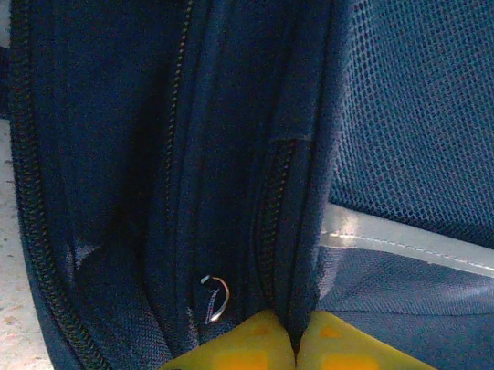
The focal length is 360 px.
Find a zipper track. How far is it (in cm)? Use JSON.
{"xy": [283, 153], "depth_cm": 8.4}
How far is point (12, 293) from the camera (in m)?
0.138
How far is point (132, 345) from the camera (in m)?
0.108
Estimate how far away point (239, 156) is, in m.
0.096
